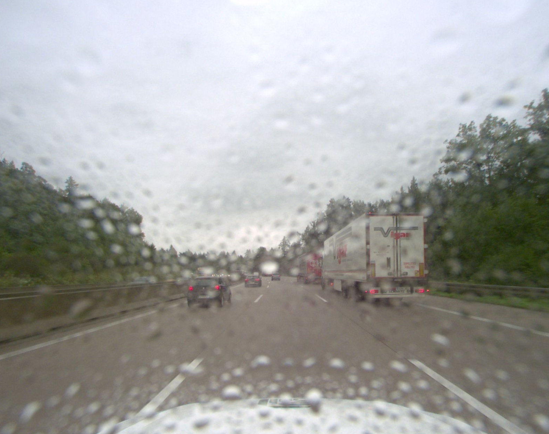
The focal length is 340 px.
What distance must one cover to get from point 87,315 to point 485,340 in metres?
11.7

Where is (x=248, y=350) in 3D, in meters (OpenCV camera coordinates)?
(-0.51, 2.63, 6.47)

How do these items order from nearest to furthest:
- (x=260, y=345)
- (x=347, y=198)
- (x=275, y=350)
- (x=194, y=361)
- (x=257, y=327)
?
(x=194, y=361)
(x=275, y=350)
(x=260, y=345)
(x=257, y=327)
(x=347, y=198)

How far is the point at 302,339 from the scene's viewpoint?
751cm

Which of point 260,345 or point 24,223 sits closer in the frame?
point 260,345

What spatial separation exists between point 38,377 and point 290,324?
623cm

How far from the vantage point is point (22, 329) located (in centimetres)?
833

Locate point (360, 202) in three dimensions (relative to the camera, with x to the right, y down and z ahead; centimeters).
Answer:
(346, -54, 1370)

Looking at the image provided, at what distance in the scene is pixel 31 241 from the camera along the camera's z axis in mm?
60574

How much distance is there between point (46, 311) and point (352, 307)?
34.0 ft

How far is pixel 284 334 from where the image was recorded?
8.07 meters

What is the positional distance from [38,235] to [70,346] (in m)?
70.5

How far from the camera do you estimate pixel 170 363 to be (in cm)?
556

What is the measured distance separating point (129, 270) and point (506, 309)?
69440mm

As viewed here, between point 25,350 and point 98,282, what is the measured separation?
170ft

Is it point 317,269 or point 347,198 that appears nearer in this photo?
point 347,198

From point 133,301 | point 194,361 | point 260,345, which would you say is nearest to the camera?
point 194,361

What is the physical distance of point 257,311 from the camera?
1304 centimetres

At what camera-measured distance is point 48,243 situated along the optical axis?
210 feet

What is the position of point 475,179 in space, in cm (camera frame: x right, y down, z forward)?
(755, -135, 1287)

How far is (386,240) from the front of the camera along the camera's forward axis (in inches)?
527

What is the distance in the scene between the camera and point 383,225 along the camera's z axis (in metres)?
13.5

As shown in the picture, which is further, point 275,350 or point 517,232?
point 517,232
